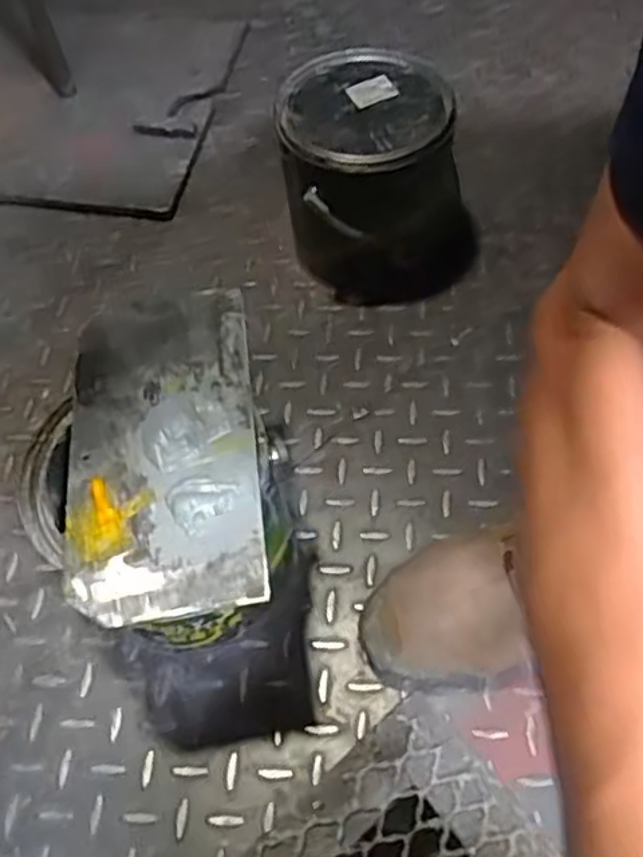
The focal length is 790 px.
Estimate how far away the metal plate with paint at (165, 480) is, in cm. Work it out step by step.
Endpoints: (144, 304), (170, 622)
Physical size ≈ 21.0 cm
Size in the image = √((170 − 144)² + (622 − 304)²) = 319 px
Distance = focal length × physical size / size in the image = 790 × 21.0 / 319 = 52.0 cm
